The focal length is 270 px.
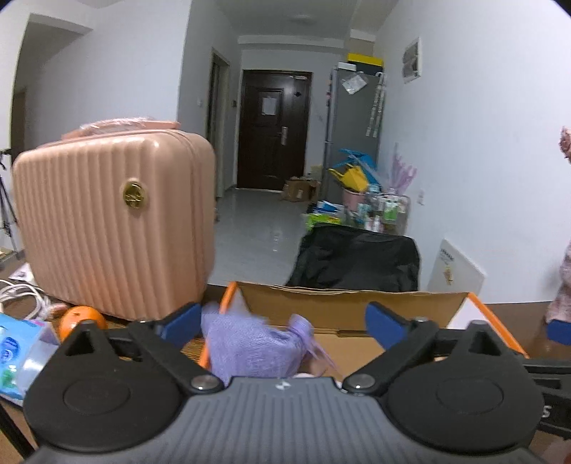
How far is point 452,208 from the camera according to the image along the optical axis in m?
1.169

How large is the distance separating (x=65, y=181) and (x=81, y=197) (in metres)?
0.033

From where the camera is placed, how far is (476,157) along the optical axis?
0.941m

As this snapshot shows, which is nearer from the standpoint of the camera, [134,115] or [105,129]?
[105,129]

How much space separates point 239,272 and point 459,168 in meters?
1.663

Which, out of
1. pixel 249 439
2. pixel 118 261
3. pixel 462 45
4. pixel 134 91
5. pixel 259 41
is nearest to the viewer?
pixel 249 439

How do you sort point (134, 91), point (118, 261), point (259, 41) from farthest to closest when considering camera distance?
point (259, 41) → point (134, 91) → point (118, 261)

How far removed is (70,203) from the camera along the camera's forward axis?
0.230m

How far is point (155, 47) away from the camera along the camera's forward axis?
1873 mm

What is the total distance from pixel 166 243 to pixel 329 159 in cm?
260.8

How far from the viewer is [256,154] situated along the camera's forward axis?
4.434 metres

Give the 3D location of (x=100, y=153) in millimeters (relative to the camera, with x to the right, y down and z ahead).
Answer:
(-183, -85, 210)

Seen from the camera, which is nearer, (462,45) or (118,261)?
(118,261)

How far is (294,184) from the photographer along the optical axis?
4004 mm

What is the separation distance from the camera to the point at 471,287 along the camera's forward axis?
3.011 feet

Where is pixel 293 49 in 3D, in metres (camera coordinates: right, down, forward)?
(0.144, -3.137, 3.605)

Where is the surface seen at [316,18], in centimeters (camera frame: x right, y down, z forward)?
(42.3, -292.9, 262.3)

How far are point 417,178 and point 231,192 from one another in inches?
127.14

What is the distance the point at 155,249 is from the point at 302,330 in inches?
6.63

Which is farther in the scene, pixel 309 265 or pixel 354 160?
pixel 354 160

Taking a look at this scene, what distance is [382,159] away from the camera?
2458mm

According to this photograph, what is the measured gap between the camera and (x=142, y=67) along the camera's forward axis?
1.953m

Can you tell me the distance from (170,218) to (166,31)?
2.736 metres
